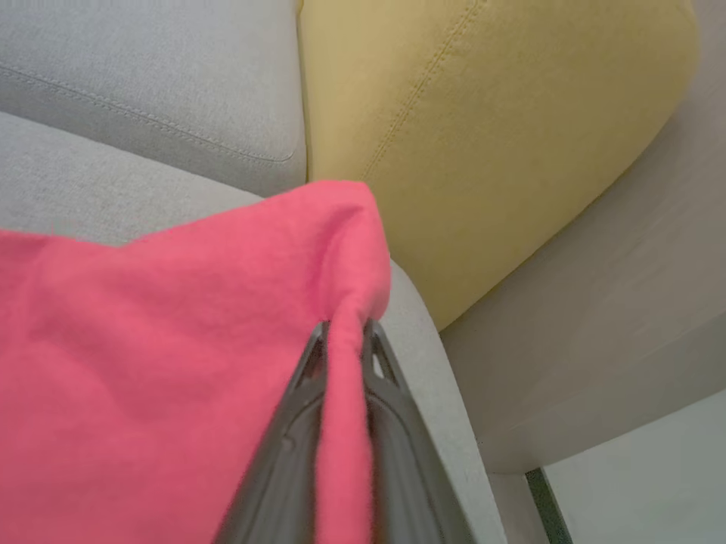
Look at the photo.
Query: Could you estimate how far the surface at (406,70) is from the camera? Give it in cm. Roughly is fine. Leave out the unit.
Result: 38
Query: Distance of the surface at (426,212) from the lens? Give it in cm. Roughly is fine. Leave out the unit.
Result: 45
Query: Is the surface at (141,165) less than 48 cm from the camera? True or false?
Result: true
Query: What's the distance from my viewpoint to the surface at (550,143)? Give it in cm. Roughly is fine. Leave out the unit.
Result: 41
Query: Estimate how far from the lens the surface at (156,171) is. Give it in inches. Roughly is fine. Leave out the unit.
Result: 11
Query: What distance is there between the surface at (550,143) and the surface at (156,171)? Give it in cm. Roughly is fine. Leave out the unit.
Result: 38
